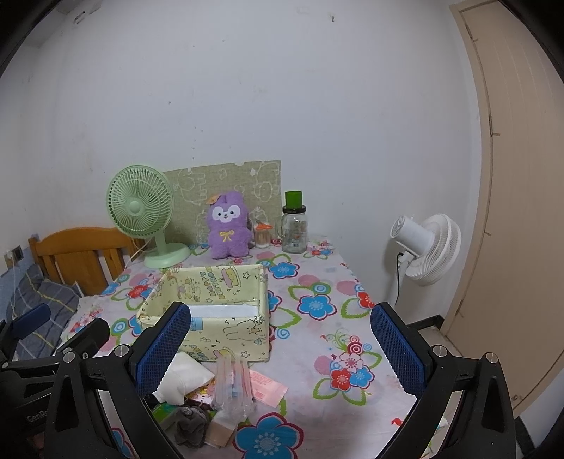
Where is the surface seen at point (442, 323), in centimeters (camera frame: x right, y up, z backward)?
(107.8, -54.4, -107.4)

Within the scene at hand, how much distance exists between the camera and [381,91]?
62.4 centimetres

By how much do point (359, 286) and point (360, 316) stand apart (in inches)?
4.30

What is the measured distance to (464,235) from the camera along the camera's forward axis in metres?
0.89

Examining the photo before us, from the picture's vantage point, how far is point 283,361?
305 millimetres

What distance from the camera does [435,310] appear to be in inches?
42.56

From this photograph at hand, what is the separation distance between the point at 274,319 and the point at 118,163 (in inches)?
31.43

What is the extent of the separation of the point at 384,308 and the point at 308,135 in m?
0.71

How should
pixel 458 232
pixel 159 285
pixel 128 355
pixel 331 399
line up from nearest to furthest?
pixel 128 355 → pixel 331 399 → pixel 159 285 → pixel 458 232

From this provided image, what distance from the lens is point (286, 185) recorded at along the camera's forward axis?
739 millimetres

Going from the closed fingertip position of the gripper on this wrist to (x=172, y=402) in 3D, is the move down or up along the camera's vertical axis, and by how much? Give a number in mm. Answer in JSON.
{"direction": "down", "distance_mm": 147}

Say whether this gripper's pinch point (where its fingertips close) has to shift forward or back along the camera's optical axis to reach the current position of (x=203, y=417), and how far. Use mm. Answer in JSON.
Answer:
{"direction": "forward", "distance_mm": 55}

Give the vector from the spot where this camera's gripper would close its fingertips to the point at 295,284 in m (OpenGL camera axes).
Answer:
(0.036, -0.064, -0.385)

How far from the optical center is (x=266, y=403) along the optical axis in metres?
0.23

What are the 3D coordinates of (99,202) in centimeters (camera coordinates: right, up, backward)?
(-76.1, 16.5, -66.7)

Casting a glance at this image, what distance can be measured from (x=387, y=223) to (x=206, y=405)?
86.8 centimetres

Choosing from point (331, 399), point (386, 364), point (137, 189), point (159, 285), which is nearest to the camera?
point (331, 399)

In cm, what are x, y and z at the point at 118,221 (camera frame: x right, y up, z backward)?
(-47.0, 6.0, -50.4)

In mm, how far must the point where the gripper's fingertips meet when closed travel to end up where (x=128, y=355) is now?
92

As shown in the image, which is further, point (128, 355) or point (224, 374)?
point (224, 374)

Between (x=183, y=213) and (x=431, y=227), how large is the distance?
36.74 inches

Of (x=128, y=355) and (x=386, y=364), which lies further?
(x=386, y=364)

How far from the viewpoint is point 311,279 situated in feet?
1.73

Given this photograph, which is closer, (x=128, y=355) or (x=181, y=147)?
(x=128, y=355)

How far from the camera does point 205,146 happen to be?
660mm

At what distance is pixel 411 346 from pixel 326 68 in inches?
33.45

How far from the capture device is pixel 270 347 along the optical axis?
332 mm
